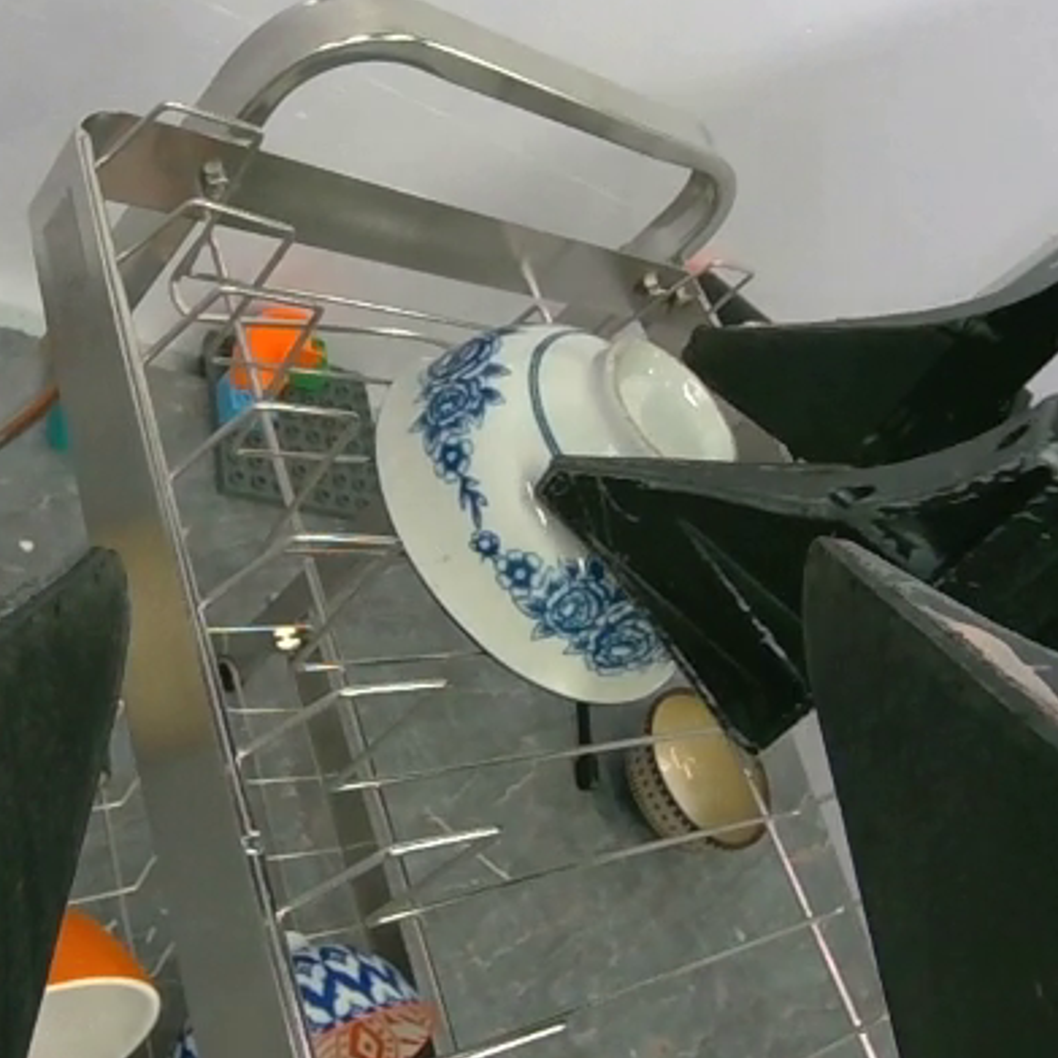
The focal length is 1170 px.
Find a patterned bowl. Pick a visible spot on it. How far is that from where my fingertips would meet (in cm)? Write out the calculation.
Where the fingertips would meet: pixel (460, 571), depth ≈ 14.9 cm
Patterned bowl: pixel (539, 393), depth ≈ 30.4 cm
Forward = object depth - fingertip depth = 30.4 - 14.9 = 15.5 cm
Right of the fingertips ≈ 1.9 cm
Down from the fingertips ≈ -2.7 cm
Straight-line distance = √(forward² + right² + down²) = √(15.5² + 1.9² + (-2.7)²) = 15.8 cm
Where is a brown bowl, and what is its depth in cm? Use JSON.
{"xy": [691, 775], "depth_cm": 76.9}
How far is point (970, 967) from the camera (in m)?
0.100
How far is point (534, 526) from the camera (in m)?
0.292
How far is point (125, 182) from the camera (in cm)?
30.3
